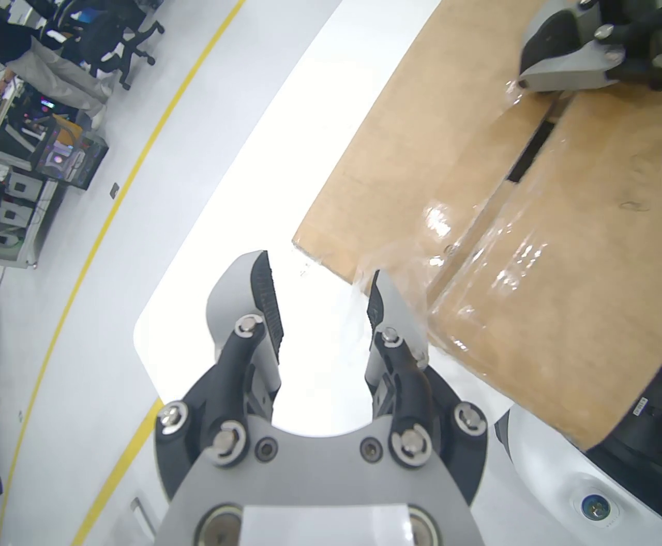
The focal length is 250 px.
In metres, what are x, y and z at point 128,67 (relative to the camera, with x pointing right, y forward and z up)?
(-1.787, 2.073, 1.901)

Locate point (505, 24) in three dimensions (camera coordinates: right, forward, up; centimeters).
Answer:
(14.3, 17.0, 19.6)

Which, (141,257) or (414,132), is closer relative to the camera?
(414,132)

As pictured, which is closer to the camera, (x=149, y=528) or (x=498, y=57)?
(x=498, y=57)

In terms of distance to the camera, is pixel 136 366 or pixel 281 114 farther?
pixel 136 366

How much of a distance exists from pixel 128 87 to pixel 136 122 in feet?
1.85

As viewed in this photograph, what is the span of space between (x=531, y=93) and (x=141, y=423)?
2028 mm

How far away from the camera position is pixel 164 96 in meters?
1.82

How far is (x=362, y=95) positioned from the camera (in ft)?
1.29

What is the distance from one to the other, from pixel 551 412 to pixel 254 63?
1.96m

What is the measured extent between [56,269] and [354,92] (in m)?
3.17

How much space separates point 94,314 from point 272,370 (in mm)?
2410

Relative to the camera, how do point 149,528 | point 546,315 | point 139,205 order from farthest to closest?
point 139,205, point 149,528, point 546,315

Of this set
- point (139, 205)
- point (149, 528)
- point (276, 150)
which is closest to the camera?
point (276, 150)

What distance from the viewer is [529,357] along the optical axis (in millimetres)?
135

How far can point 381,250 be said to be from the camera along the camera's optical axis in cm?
18.5

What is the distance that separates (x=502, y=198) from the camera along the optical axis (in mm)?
156

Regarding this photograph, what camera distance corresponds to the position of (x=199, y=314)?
0.48m

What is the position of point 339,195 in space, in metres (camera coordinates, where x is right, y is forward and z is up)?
(0.014, 0.202, 0.064)

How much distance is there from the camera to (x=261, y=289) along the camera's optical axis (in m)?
0.11

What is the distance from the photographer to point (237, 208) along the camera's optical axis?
476mm

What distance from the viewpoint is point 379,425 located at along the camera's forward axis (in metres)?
0.06

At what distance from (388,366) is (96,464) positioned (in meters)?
2.53
